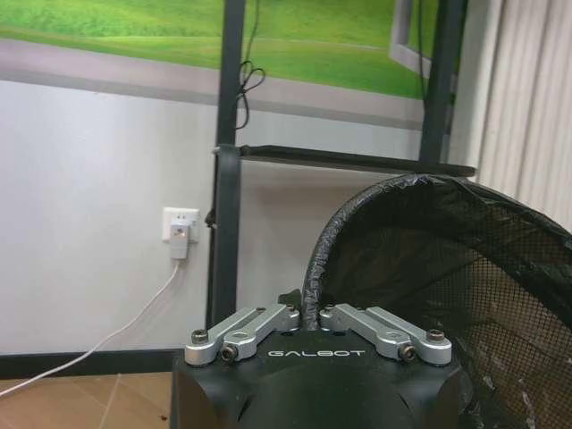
Along the camera's viewing axis, pixel <113, 114> is 80.6 centimeters out.
distance from pixel <501, 179> to pixel <94, 365> is roughly 113.7 centimeters
From the lens, pixel <373, 118> is about 95.5 centimeters away.
The depth at pixel <417, 154> is 100.6 centimeters.
Looking through the camera, pixel <501, 179> is about 90.1 centimeters away.
Measured from the camera, pixel <94, 365> is 87.3 centimeters away.
Measured from the camera, pixel <130, 48> is 79.2 centimeters away.
